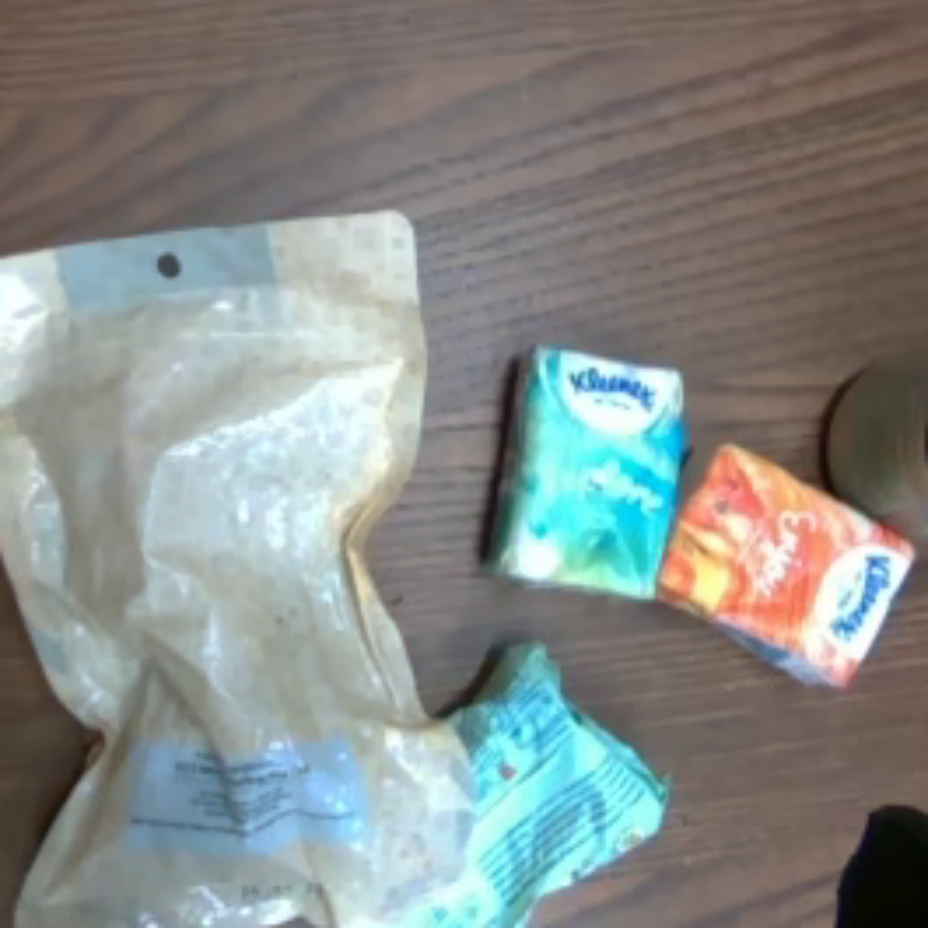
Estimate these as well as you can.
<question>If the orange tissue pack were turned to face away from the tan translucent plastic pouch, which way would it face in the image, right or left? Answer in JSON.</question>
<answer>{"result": "right"}</answer>
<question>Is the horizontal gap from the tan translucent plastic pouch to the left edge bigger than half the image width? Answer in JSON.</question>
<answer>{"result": "no"}</answer>
